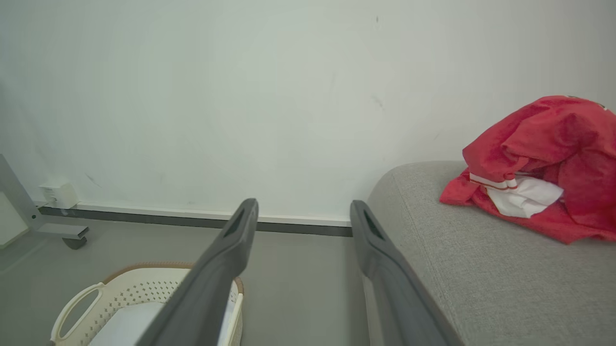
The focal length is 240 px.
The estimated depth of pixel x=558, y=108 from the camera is 9.1 inches.
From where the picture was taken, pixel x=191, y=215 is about 30.8 inches away.
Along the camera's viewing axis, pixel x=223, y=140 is 25.2 inches out.
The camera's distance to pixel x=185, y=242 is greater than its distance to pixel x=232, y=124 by 5.6 inches.
